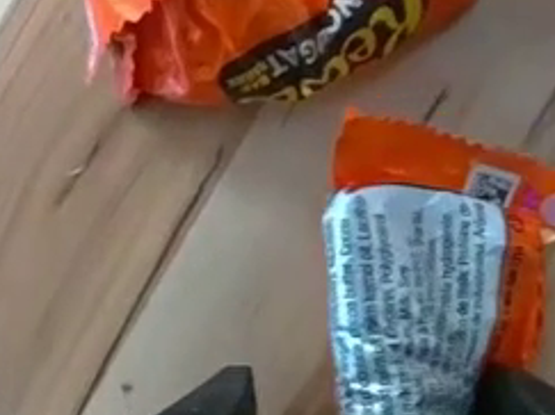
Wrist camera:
[INFO] estimated depth of the spot at pixel [302, 352]: 0.104 m
[INFO] the spot at pixel [181, 324] z distance from camera: 0.107 m
[INFO] depth of the spot at pixel [332, 53]: 0.096 m
